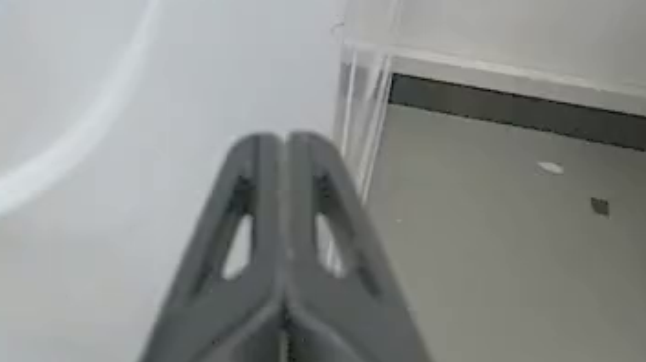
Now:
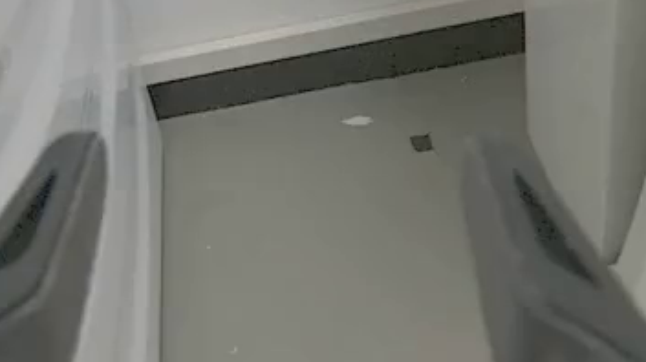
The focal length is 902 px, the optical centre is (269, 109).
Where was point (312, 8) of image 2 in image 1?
[552, 61]
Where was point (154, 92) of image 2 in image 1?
[395, 79]
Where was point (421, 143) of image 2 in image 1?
[600, 206]
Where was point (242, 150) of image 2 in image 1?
[448, 154]
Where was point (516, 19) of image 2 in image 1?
out of view
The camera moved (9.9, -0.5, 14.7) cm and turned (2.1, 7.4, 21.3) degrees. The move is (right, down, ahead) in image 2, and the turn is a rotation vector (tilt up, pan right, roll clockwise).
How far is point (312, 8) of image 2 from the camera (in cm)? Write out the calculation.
Same point in image 1: (552, 61)
Lens distortion: small
With the camera's turn undone = (552, 61) rotated by (-2.1, -7.4, -21.3) degrees = (401, 19)
Shift in x = 401 - 312 = 89 px
Pixels from centre = 401 - 269 = 132 px
Depth = (focal length * move right - pixels from centre * move ahead) / shift = (902 * 9.9 - 132 * 14.7) / 89 = (8929.8 - 1940.4) / 89 = 6989.4 / 89 = 78.5 cm
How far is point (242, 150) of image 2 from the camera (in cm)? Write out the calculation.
Same point in image 1: (448, 154)
Lens distortion: small
With the camera's turn undone = (448, 154) rotated by (-2.1, -7.4, -21.3) degrees = (342, 140)
Shift in x = 342 - 242 = 100 px
Pixels from centre = 342 - 269 = 73 px
Depth = (focal length * move right - pixels from centre * move ahead) / shift = (902 * 9.9 - 73 * 14.7) / 100 = (8929.8 - 1073.1) / 100 = 7856.7 / 100 = 78.6 cm
